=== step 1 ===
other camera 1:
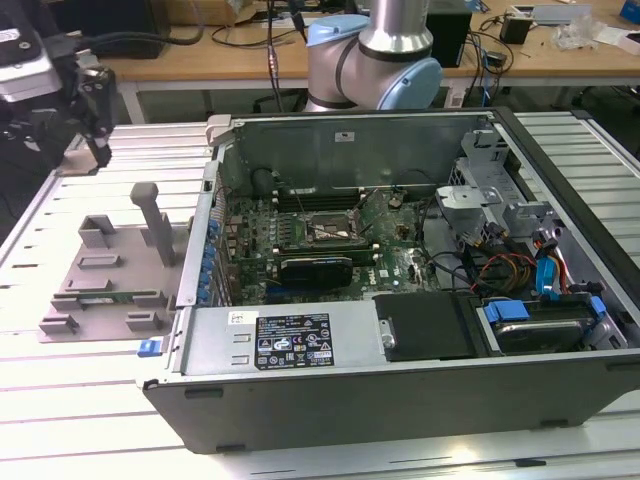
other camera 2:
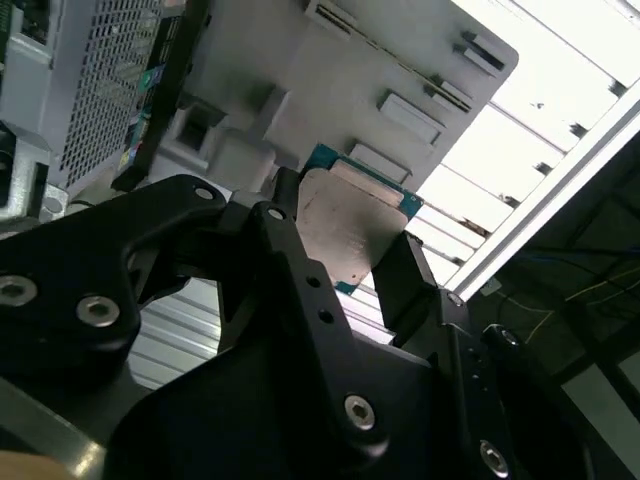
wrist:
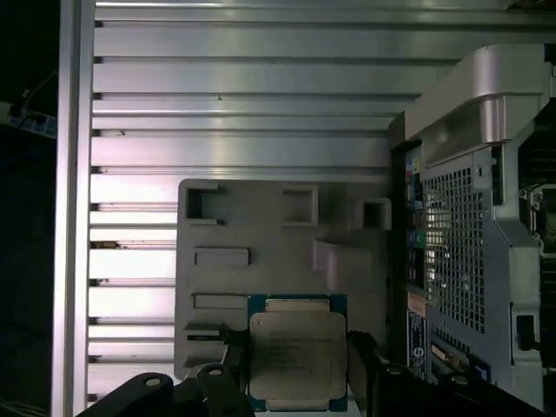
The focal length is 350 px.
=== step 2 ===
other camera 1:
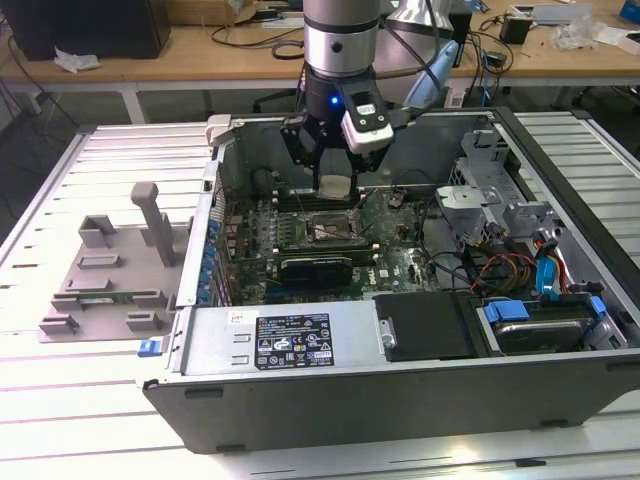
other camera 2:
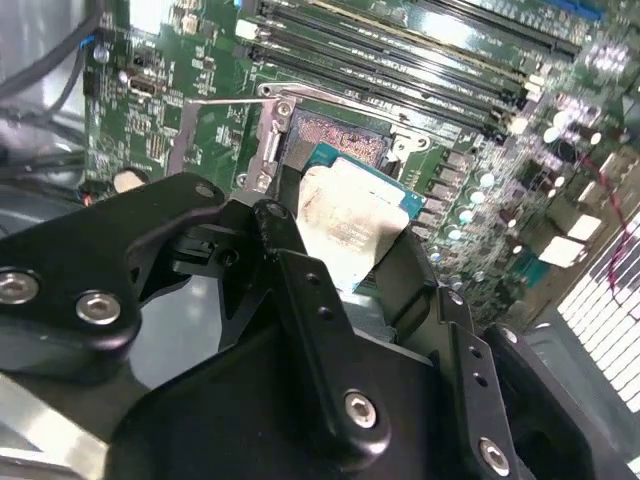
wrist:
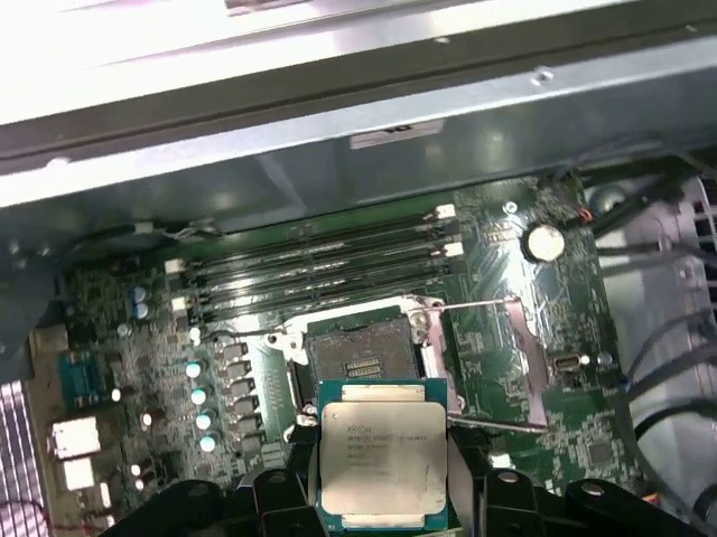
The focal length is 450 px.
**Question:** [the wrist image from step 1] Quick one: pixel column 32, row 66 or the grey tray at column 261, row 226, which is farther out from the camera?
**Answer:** pixel column 32, row 66

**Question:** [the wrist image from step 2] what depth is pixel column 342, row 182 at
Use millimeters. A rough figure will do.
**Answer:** 195 millimeters

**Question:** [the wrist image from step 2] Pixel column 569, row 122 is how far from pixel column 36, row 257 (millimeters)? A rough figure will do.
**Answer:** 228 millimeters

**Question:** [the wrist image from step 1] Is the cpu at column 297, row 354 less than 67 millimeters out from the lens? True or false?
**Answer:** false

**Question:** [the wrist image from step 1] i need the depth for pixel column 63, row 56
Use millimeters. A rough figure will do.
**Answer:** 364 millimeters

